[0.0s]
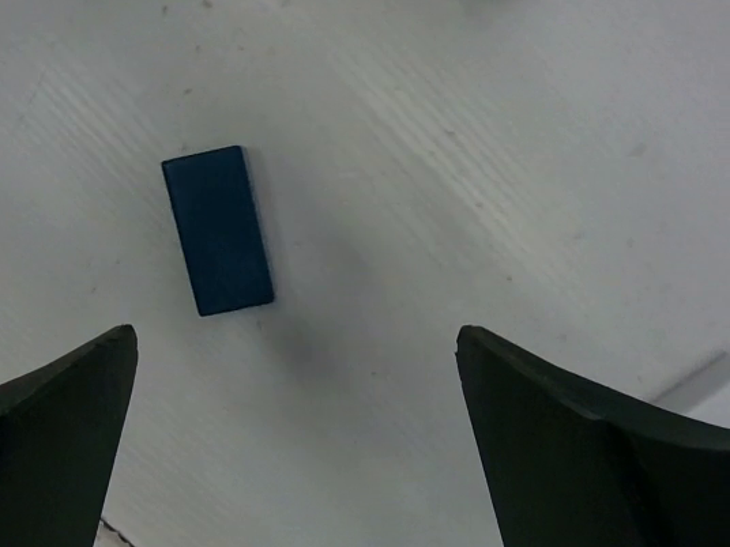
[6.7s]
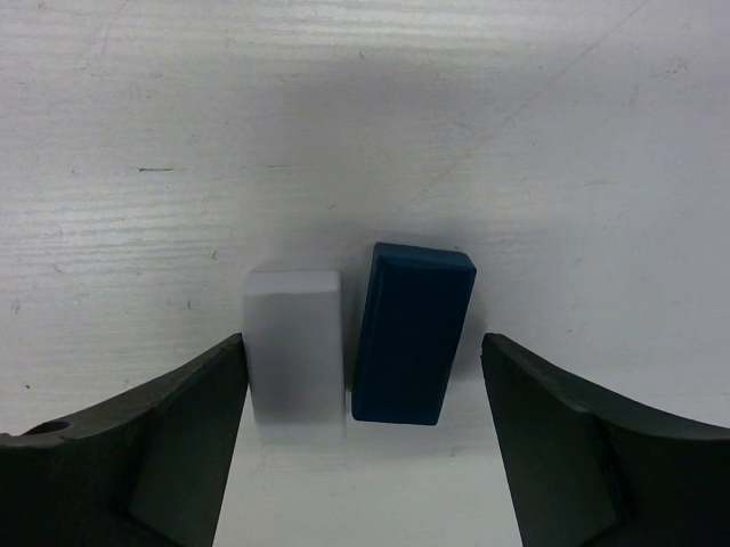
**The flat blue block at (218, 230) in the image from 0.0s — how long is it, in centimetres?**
5.9 cm

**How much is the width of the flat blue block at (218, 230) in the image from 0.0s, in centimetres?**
3.0 cm

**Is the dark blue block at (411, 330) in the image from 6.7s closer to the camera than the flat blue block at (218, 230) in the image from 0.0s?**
yes

